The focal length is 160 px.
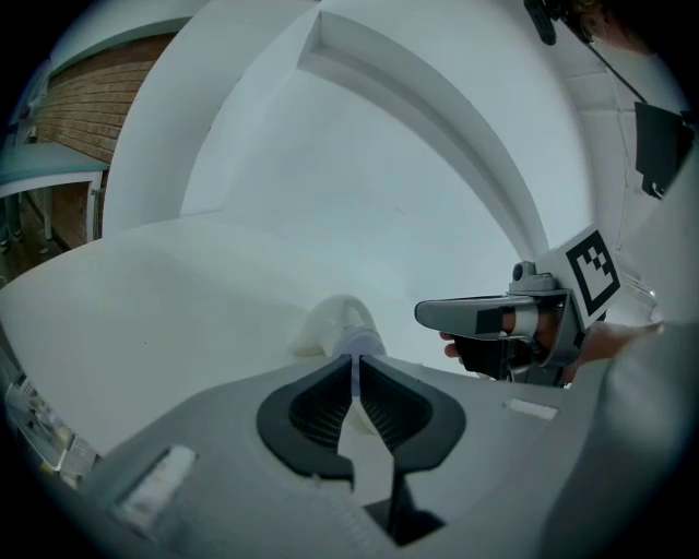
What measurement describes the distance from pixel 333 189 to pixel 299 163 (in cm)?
13.9

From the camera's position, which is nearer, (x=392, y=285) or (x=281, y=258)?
(x=281, y=258)

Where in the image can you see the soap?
(359, 344)

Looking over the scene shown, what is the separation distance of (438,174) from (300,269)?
0.618 metres

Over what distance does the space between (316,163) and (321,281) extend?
381 mm

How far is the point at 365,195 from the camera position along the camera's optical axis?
1.742 feet

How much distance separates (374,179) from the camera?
0.514 metres

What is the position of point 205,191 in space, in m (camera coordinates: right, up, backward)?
(-0.388, 0.230, -0.330)

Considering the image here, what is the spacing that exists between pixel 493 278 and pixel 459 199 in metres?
0.581

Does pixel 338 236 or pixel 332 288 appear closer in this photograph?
pixel 332 288

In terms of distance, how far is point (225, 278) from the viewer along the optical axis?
0.218 m

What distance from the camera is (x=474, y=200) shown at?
60.4 cm

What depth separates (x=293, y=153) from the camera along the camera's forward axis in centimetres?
43.4

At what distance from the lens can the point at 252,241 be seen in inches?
15.07

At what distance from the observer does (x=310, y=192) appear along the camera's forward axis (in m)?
0.495

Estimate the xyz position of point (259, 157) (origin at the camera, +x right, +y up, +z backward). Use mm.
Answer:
(-287, 378, -416)

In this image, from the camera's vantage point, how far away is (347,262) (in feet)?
2.020

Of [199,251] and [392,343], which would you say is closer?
[199,251]
